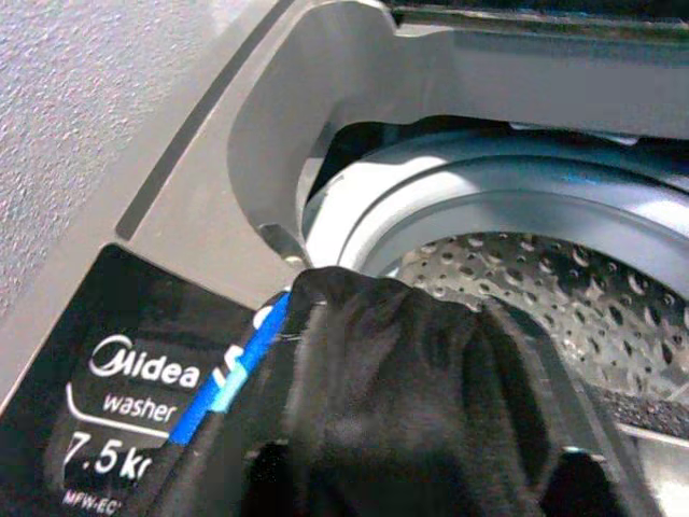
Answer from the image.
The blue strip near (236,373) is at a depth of 8 cm.
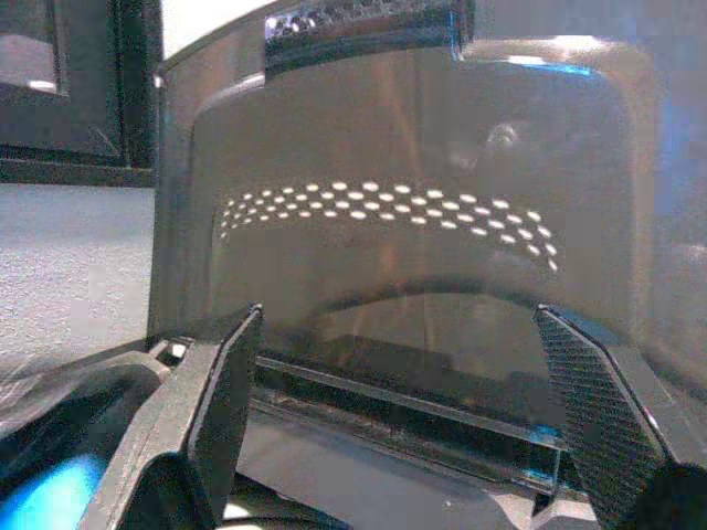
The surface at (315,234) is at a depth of 35 cm.
